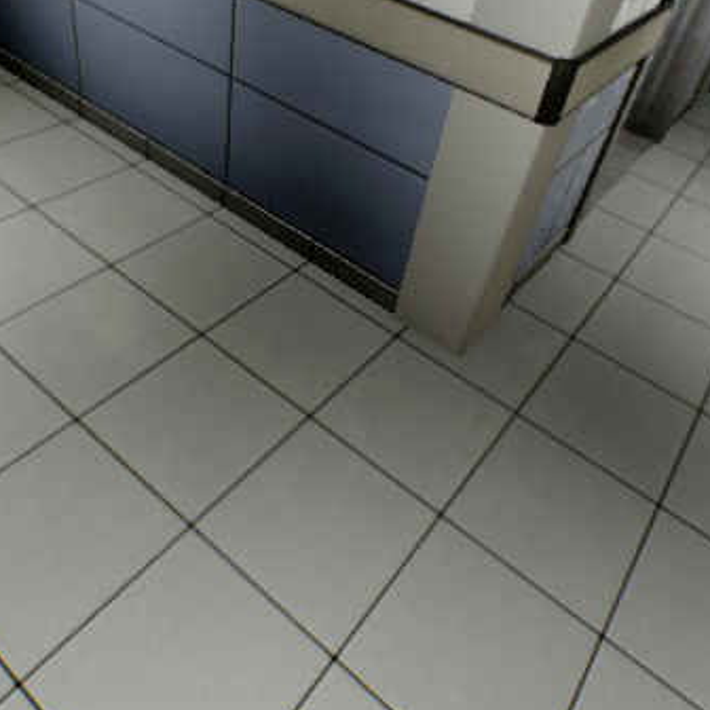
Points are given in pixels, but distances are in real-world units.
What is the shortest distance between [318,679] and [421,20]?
1727 millimetres

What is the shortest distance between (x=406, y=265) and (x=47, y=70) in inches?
87.1

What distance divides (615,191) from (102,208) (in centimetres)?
257

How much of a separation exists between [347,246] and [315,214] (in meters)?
0.18

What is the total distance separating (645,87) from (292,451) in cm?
315

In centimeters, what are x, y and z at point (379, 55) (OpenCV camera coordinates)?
(8, -95, 202)

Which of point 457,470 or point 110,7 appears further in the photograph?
point 110,7

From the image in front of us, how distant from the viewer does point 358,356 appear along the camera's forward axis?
2437 millimetres

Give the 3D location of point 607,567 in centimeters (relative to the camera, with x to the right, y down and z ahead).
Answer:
(72, 58, 205)

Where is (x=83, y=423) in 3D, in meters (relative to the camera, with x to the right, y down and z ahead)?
(-0.82, 0.19, 2.08)

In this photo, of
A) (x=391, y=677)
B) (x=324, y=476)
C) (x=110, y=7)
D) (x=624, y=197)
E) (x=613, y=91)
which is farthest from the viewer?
(x=624, y=197)

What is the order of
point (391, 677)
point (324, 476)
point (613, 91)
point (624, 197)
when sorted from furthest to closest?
point (624, 197) → point (613, 91) → point (324, 476) → point (391, 677)

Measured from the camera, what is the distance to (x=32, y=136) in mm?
3043

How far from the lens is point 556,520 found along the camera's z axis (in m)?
2.12

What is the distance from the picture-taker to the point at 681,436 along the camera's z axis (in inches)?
95.4

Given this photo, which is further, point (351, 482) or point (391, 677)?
point (351, 482)

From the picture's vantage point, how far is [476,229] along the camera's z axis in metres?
2.14

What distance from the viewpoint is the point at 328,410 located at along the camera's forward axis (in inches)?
88.9

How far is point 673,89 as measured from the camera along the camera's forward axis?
147 inches

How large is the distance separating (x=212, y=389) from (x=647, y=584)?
140 centimetres

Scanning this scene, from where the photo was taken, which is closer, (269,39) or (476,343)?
(269,39)

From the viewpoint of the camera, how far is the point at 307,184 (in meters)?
2.53

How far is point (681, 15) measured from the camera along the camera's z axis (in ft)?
11.3
